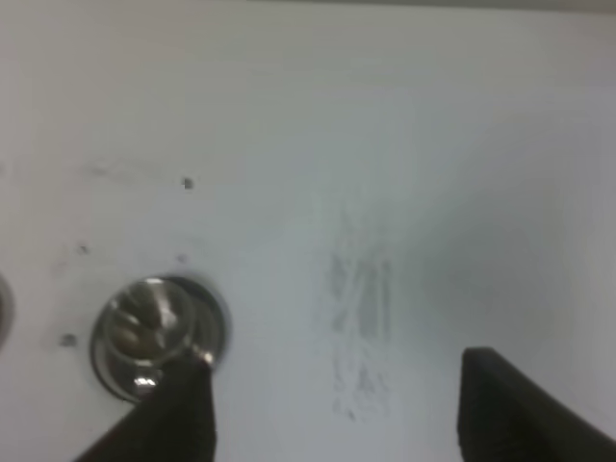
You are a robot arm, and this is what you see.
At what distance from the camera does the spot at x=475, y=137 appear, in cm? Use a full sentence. The spot at x=475, y=137 sits 51.0 cm from the camera.
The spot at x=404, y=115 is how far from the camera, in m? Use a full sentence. The z-distance from the camera to the spot at x=404, y=115 is 0.520 m.
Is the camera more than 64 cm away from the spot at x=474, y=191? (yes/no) No.
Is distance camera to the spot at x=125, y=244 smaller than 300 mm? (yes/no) No.
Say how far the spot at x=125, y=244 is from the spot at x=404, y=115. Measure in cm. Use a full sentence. The 3D distance between the spot at x=125, y=244 and the spot at x=404, y=115 comes to 26.4 cm.
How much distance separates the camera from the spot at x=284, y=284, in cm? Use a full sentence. The spot at x=284, y=284 lies at roughly 44.8 cm from the camera.
